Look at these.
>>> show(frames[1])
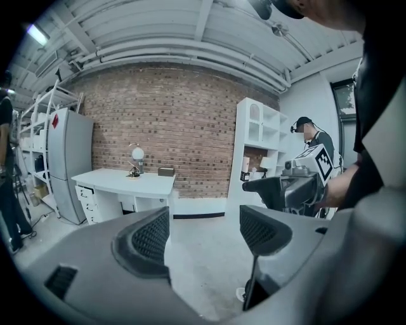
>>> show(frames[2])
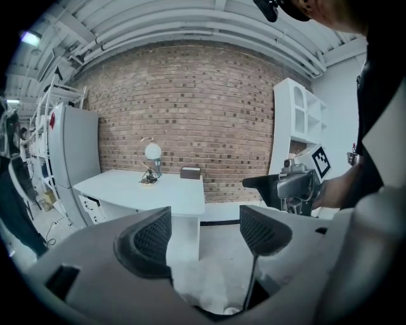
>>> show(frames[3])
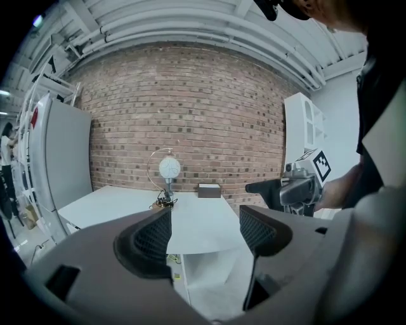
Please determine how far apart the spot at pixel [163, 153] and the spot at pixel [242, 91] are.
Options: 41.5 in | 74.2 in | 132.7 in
41.5 in
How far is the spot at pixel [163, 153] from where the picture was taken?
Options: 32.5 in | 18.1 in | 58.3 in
32.5 in
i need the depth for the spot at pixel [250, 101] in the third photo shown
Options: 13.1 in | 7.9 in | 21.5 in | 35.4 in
35.4 in
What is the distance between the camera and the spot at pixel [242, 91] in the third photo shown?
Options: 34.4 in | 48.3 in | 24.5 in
34.4 in
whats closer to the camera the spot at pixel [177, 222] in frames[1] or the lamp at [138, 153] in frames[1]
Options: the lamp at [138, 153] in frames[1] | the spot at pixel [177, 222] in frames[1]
the lamp at [138, 153] in frames[1]
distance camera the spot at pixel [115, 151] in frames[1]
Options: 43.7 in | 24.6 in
43.7 in
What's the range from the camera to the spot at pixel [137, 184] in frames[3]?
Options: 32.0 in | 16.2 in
32.0 in
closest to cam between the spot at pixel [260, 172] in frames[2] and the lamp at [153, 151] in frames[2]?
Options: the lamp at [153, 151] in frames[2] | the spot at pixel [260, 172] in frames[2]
the lamp at [153, 151] in frames[2]
